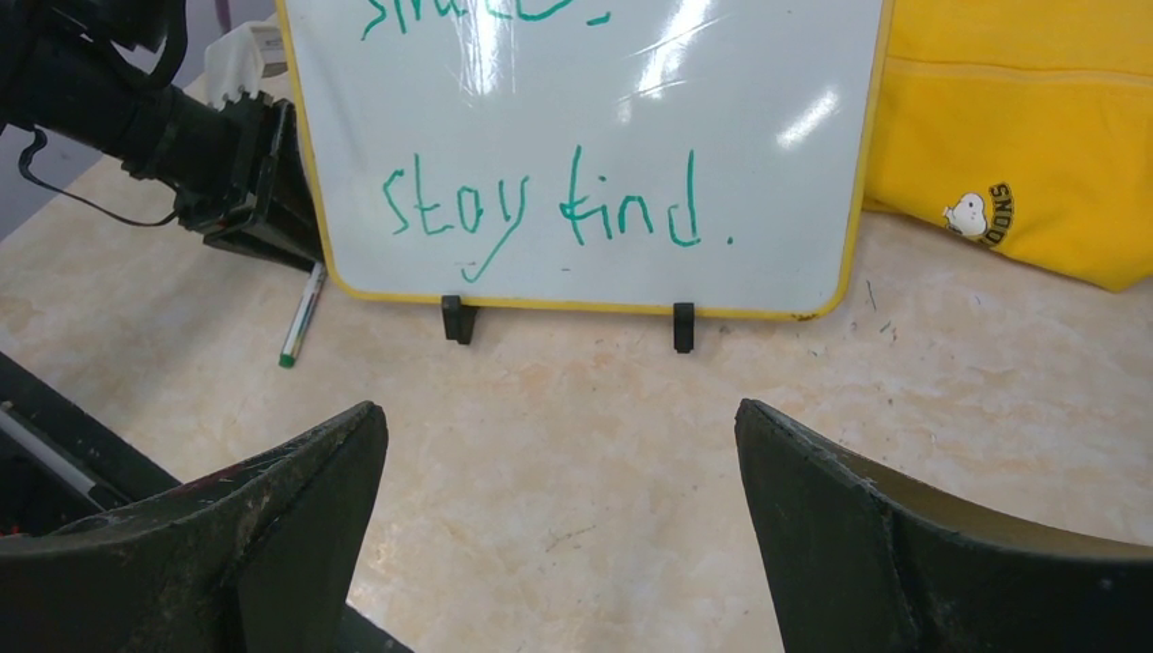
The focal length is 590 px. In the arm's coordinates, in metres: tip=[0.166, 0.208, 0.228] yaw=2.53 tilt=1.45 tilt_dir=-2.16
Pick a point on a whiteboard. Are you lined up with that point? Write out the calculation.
Whiteboard: at (590, 155)
Going straight down, the gripper lands at: (623, 579)
Offset right in the picture: about -0.001 m
Offset up in the picture: about 0.218 m
Picture right, in the arm's axes = (cos(yaw), sin(yaw)) = (cos(2.53), sin(2.53)) = (-0.819, 0.574)
Picture up, in the arm's axes = (-sin(yaw), cos(yaw)) = (-0.574, -0.819)
Move = offset right * picture right + offset up * picture up = -0.001 * (-0.819, 0.574) + 0.218 * (-0.574, -0.819) = (-0.124, -0.179) m
Goal = tip + move = (0.166, 0.208) + (-0.124, -0.179) = (0.042, 0.029) m
Length of the move = sqrt((-0.124)^2 + (-0.179)^2) = 0.218 m
Lined up (within 0.02 m)? 0.218 >= 0.02, so no
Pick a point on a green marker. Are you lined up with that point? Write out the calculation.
Green marker: at (294, 340)
Going straight down, the gripper lands at: (623, 579)
Offset right in the picture: about -0.238 m
Offset up in the picture: about 0.171 m
Picture right, in the arm's axes = (cos(yaw), sin(yaw)) = (cos(2.53), sin(2.53)) = (-0.819, 0.574)
Picture up, in the arm's axes = (-sin(yaw), cos(yaw)) = (-0.574, -0.819)
Move = offset right * picture right + offset up * picture up = -0.238 * (-0.819, 0.574) + 0.171 * (-0.574, -0.819) = (0.097, -0.277) m
Goal = tip + move = (0.166, 0.208) + (0.097, -0.277) = (0.263, -0.069) m
Length of the move = sqrt(0.097^2 + (-0.277)^2) = 0.293 m
Lined up (within 0.02 m)? 0.293 >= 0.02, so no
